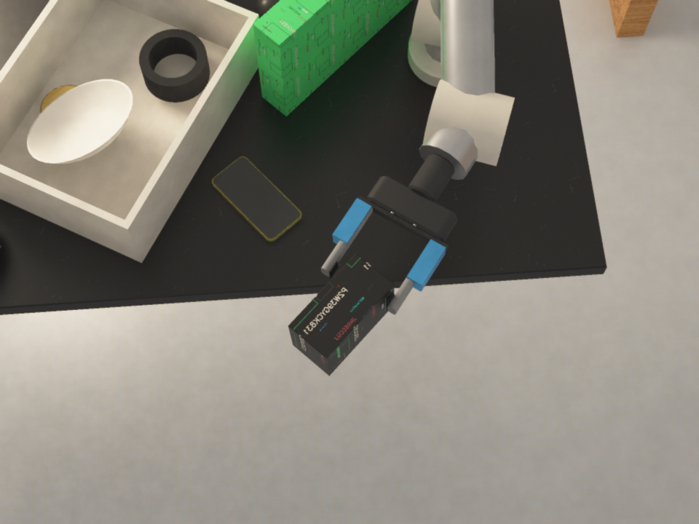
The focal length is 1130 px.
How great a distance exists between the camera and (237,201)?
173.0 cm

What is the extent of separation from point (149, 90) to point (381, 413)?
97.7cm

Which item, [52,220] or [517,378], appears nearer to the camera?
[52,220]

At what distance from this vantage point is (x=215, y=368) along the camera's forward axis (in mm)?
2510

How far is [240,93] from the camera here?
180.5cm

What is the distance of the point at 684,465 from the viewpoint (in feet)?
7.97

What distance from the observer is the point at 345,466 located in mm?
2425

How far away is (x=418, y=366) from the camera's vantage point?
2514 mm

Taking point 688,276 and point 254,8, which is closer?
point 254,8

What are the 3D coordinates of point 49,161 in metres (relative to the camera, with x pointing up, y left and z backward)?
(0.148, 0.440, -1.667)

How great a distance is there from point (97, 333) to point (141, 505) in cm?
40.3

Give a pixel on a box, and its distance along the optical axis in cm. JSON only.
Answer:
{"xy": [341, 314], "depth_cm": 139.2}

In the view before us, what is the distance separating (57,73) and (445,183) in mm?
710

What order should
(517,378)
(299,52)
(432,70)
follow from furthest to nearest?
(517,378) > (432,70) > (299,52)

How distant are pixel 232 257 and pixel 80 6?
1.606ft

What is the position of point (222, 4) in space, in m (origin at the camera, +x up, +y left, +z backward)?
(0.395, 0.195, -1.737)

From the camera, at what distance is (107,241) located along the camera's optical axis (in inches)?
66.16

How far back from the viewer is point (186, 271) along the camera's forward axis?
1693 mm
